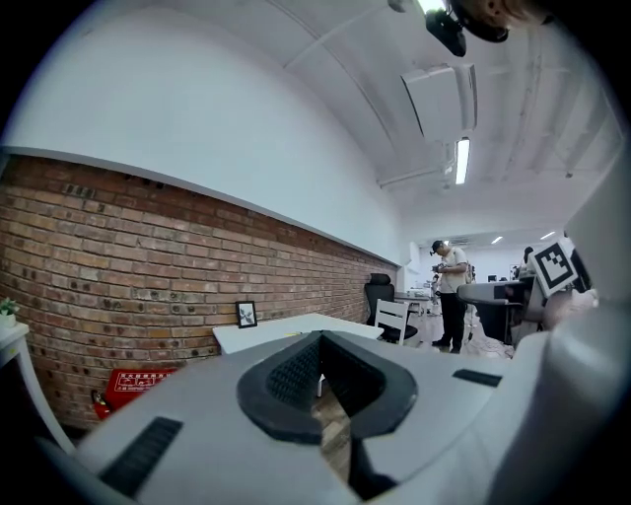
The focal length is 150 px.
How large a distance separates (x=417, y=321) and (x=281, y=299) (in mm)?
3585

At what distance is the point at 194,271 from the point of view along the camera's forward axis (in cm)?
61.8

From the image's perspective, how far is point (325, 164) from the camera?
1.283 m

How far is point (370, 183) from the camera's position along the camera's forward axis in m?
2.134

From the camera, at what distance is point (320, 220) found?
45.82 inches

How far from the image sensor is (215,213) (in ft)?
2.339

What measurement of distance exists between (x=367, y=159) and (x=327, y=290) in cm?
225.9

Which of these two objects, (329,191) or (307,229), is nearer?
(307,229)

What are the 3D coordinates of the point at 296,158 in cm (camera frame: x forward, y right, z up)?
(100.2, -15.7, 72.7)

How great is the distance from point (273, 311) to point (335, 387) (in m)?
0.958

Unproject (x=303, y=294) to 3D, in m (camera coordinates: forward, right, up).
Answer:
(1.150, -0.110, -0.316)

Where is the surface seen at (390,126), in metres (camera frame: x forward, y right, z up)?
(1.629, 1.069, 1.857)

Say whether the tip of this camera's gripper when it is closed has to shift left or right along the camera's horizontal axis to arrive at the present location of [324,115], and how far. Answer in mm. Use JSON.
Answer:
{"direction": "right", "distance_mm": 83}

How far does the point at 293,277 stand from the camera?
1.091 metres

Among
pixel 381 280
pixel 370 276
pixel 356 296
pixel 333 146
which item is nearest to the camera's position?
pixel 333 146

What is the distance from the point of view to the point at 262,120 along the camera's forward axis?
30.73 inches

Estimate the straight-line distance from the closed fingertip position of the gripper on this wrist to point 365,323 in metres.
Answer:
2.184

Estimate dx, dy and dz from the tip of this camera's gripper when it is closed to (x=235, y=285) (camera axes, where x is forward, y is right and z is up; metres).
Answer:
(0.662, -0.472, -0.122)

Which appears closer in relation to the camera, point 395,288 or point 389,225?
point 389,225

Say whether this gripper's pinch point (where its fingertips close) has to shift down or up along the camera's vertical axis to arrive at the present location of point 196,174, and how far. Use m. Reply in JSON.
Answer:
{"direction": "up", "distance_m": 0.422}

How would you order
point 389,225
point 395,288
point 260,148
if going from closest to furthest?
point 260,148 < point 389,225 < point 395,288

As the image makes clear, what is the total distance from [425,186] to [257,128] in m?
3.649

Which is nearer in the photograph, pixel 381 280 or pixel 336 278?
pixel 336 278

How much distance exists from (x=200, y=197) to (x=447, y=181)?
3.721 metres

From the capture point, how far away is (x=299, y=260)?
115.0cm

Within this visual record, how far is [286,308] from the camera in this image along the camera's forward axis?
3.345ft

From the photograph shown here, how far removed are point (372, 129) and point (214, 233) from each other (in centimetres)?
239.5
